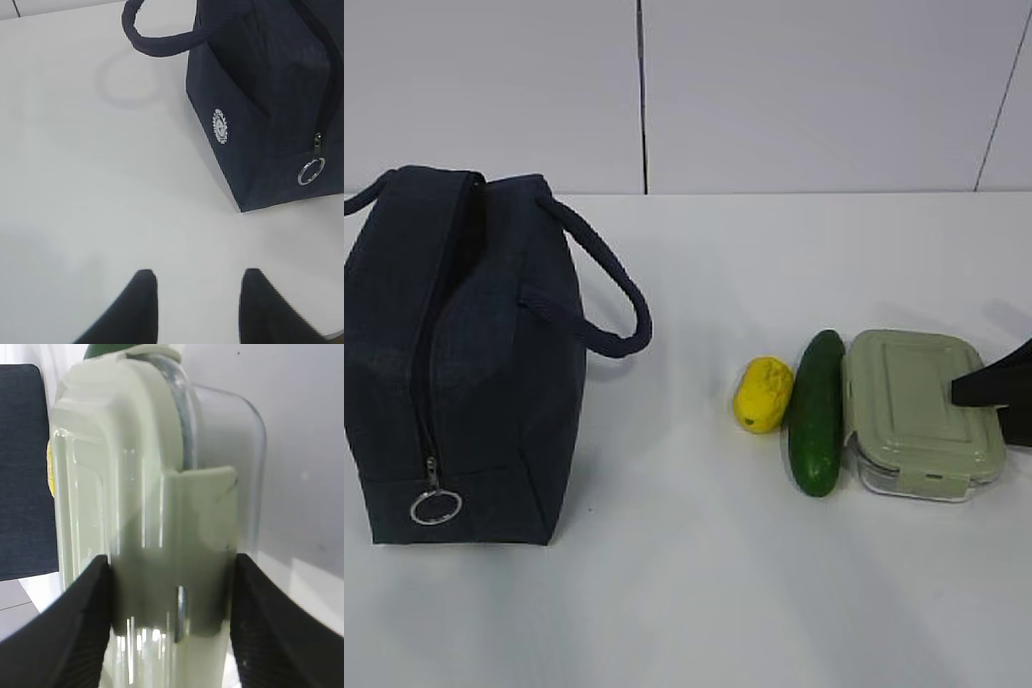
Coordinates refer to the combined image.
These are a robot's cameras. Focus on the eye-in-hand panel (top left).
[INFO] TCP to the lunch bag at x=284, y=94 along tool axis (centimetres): 21.4
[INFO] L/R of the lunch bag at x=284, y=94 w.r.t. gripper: right
